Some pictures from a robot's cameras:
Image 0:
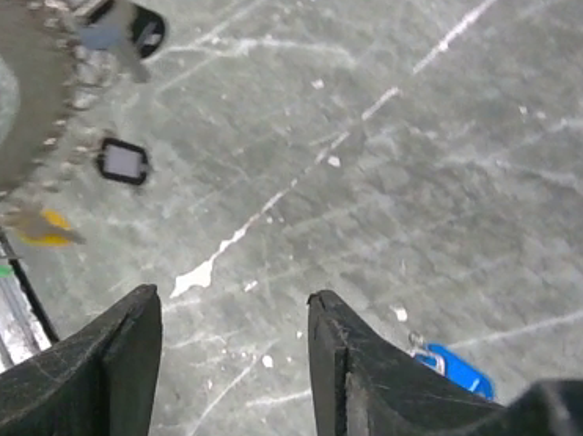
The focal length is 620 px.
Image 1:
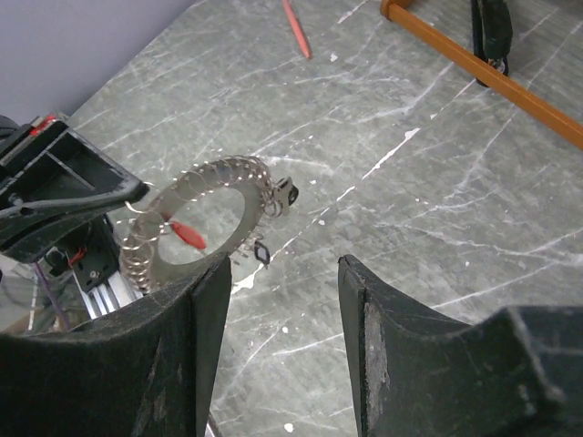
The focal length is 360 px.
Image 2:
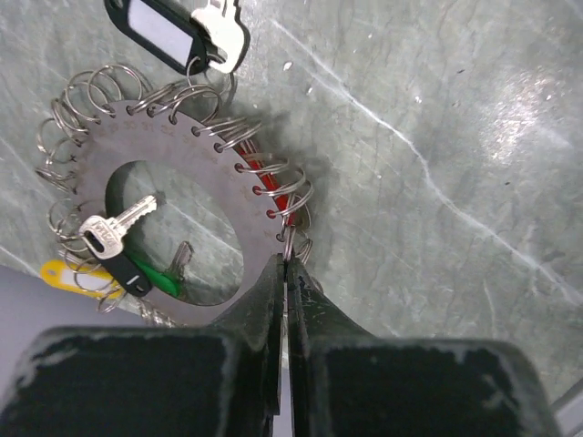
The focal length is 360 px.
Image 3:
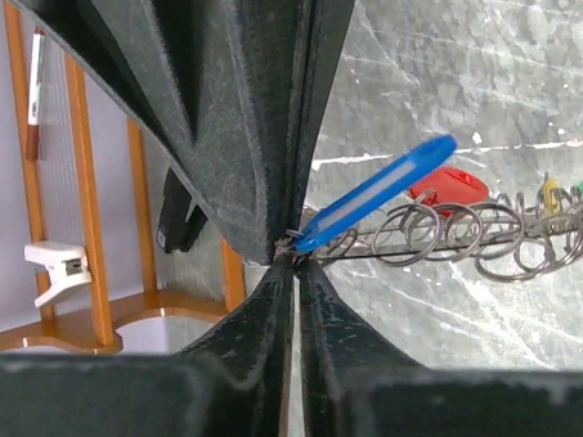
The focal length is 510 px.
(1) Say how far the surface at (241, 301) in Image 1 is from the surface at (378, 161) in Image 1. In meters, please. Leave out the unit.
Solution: 0.256
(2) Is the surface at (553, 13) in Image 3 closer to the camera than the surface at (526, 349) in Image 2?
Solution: No.
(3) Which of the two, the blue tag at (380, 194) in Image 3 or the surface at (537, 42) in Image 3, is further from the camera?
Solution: surface at (537, 42) in Image 3
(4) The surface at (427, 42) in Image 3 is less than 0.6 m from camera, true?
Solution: Yes.
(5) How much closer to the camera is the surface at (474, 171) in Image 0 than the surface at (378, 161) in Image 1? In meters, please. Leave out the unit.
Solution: 0.082
